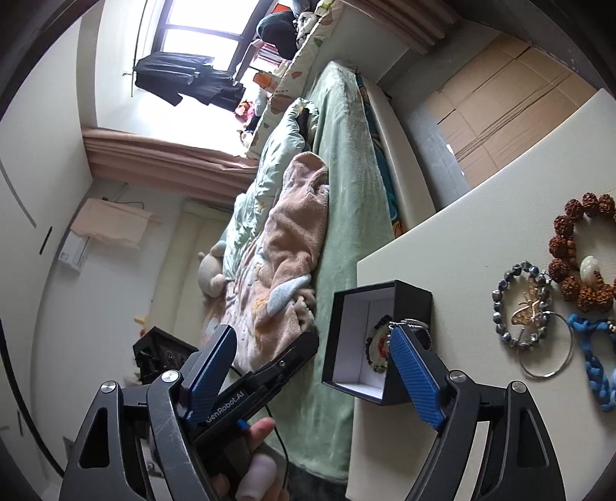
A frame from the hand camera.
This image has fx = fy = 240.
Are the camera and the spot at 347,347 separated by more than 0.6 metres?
Nope
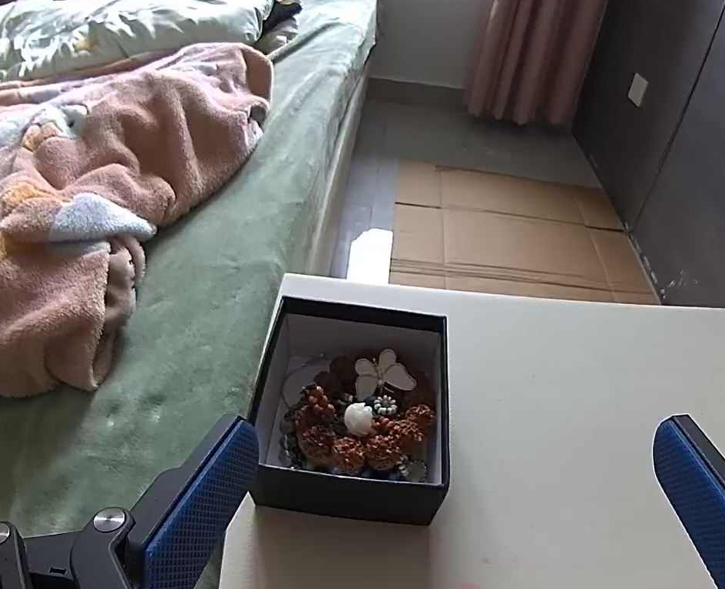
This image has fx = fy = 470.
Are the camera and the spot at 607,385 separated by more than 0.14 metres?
Yep
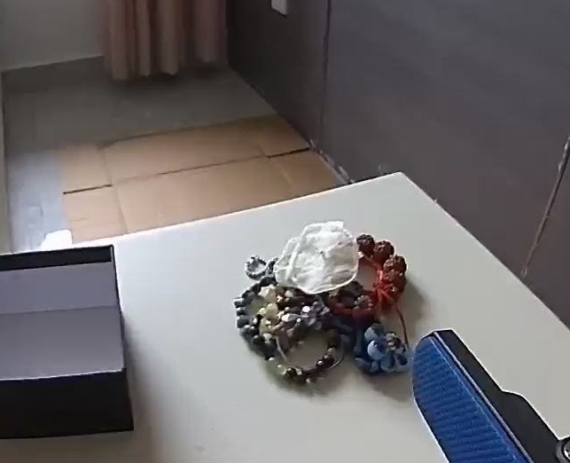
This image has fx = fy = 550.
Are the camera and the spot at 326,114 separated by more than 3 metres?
Nope
